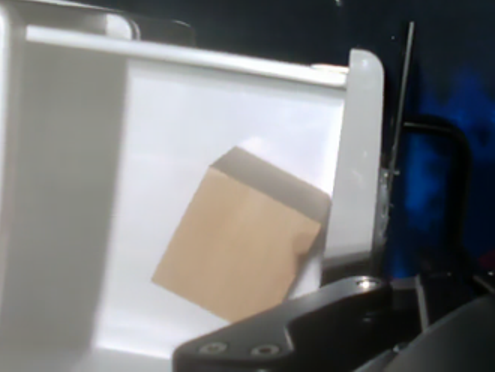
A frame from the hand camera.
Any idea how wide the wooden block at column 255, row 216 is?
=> Looks like 4.8 centimetres.
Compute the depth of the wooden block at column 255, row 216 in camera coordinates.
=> The wooden block at column 255, row 216 sits about 25.3 centimetres away.
